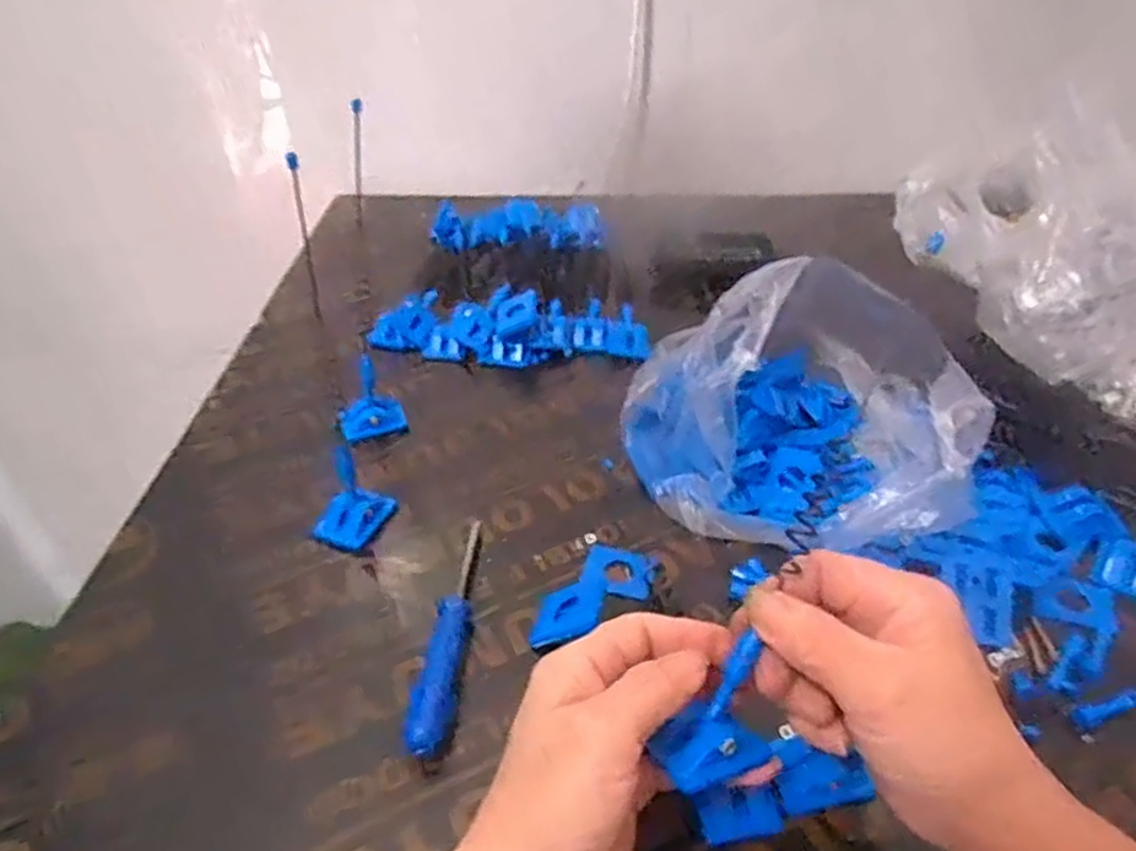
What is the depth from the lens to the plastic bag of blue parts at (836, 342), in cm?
48.4
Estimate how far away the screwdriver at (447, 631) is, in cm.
43.4
